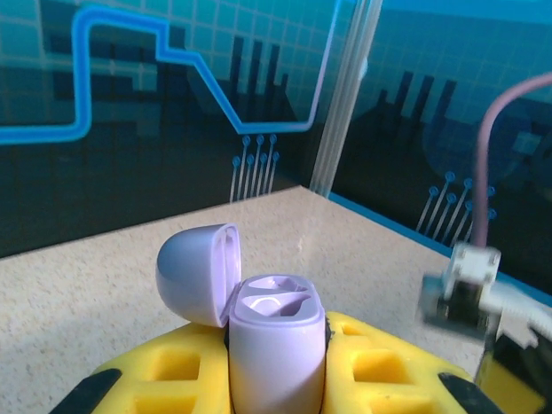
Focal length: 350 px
1. Which is farther from the spot the photo was taken from, point (406, 81) or the pale purple charging case located at (275, 350)?
Options: the pale purple charging case located at (275, 350) | point (406, 81)
point (406, 81)
2. Camera distance of point (298, 253)?
Options: 1201 millimetres | 256 millimetres | 555 millimetres | 2600 millimetres
555 millimetres
3. Distance of point (424, 58) from the lens?
Options: 2215 millimetres | 670 millimetres | 1218 millimetres
670 millimetres
4. Compared with point (318, 367), is point (42, 290) closer to the camera?
Options: No | Yes
No
5. Give me the direct distance from point (42, 290) to the pale purple charging case located at (275, 350).
Options: 605 millimetres | 409 millimetres
409 millimetres
6. I'm wondering how far point (424, 58) is from point (406, 81).
Options: 50 millimetres | 71 millimetres
50 millimetres
